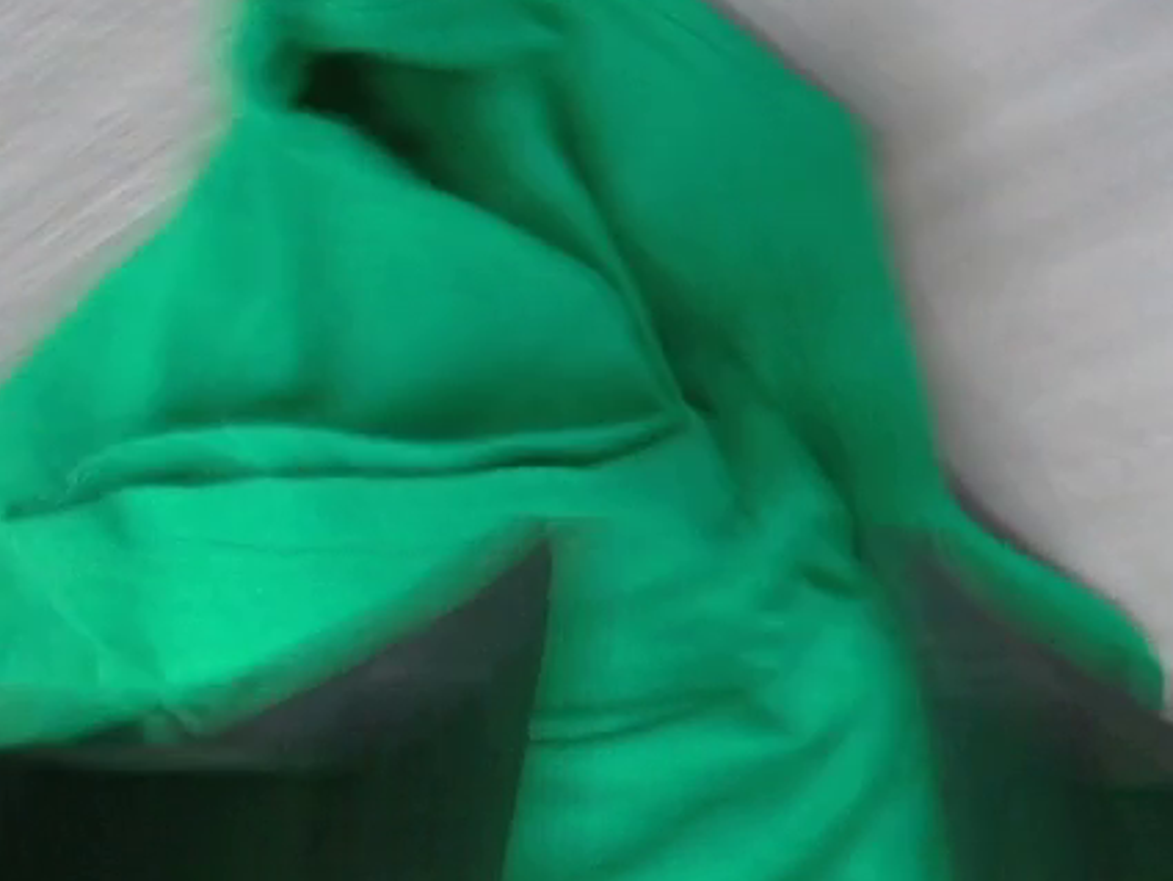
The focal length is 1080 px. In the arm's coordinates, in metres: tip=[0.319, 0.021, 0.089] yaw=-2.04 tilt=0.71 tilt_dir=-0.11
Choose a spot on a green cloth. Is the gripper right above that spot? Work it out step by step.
Green cloth: at (523, 258)
Spot straight below the gripper: (837, 437)
Offset right in the image ≈ -0.065 m
Offset up in the image ≈ 0.034 m
Image right, in the arm's axes = (cos(yaw), sin(yaw)) = (cos(-2.04), sin(-2.04)) = (-0.452, -0.892)
Image up, in the arm's axes = (-sin(yaw), cos(yaw)) = (0.892, -0.452)
Move = offset right * image right + offset up * image up = -0.065 * (-0.452, -0.892) + 0.034 * (0.892, -0.452) = (0.060, 0.043) m
Target = tip + move = (0.319, 0.021) + (0.060, 0.043) = (0.379, 0.064) m
Distance to move = sqrt(0.060^2 + 0.043^2) = 0.074 m
Lined up (within 0.02 m)? 0.074 >= 0.02, so no
